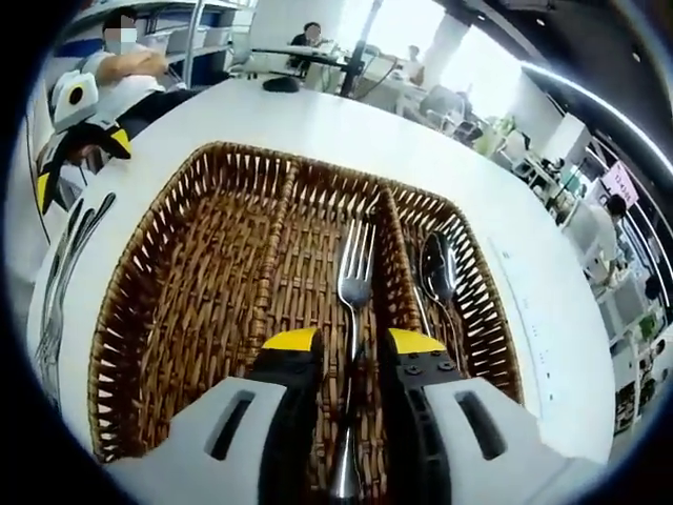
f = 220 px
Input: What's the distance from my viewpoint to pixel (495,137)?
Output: 2707 millimeters
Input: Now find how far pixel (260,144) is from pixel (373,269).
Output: 218 millimeters
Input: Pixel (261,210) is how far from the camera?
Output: 186 millimeters
